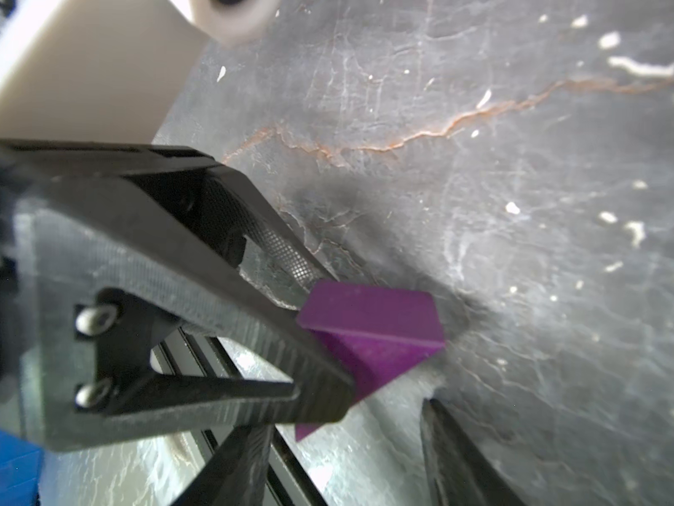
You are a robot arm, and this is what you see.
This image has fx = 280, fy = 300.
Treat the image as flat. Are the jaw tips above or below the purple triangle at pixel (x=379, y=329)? below
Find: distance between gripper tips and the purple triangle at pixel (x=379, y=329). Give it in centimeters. 3.6 cm
